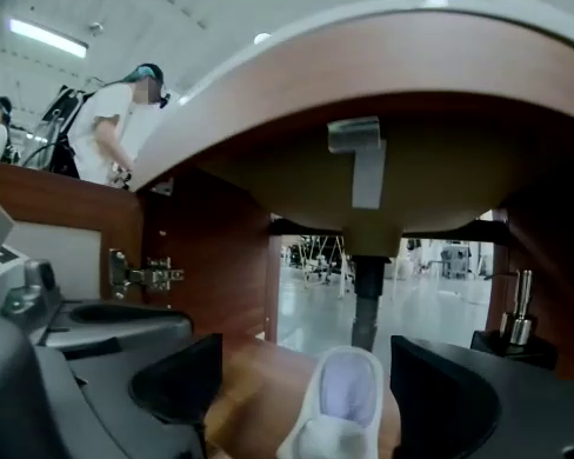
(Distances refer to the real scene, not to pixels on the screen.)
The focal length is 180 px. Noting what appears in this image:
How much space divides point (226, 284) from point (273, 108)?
34.2cm

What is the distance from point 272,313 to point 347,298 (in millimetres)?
1007

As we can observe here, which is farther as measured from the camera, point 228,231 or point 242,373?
point 228,231

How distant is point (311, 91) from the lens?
7.3 cm

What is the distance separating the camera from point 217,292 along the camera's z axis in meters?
0.331

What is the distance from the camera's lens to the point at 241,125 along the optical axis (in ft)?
0.312

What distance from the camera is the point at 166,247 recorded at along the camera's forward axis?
0.830ft

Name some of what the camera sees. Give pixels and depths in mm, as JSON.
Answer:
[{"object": "wooden shelf", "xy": [244, 400], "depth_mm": 176}]

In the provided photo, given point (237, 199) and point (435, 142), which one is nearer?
point (435, 142)

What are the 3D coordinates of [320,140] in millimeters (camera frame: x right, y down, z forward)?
(28, -79, 150)

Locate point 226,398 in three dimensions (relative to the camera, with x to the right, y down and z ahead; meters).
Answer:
(-0.090, 0.223, 0.177)

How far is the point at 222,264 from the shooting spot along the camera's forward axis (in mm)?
348

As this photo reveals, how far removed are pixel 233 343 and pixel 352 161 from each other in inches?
15.52

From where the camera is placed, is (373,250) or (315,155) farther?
(373,250)

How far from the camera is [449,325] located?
2.183ft

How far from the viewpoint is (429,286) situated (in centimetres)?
179.8

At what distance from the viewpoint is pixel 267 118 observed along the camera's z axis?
0.087m

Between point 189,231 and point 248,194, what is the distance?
0.165m
